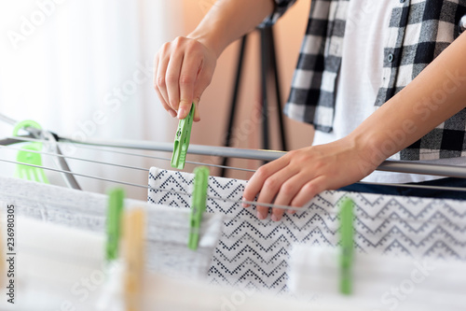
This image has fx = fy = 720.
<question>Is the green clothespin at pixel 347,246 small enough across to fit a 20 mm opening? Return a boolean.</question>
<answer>true</answer>
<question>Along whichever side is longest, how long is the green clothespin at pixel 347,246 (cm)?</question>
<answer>7.8 cm or so.</answer>
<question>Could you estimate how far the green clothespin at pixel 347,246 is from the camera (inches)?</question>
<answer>Maybe 23.0 in.</answer>
